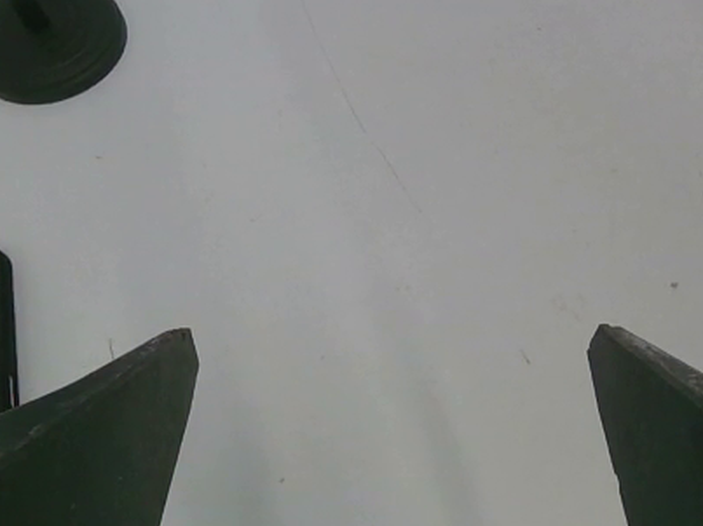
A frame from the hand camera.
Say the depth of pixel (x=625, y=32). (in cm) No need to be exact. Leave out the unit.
49

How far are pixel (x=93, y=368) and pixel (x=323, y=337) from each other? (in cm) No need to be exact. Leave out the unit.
14

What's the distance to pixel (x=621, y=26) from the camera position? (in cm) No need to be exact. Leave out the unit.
50

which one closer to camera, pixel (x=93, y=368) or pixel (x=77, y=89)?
pixel (x=93, y=368)

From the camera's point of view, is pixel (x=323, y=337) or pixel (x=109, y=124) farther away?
pixel (x=109, y=124)

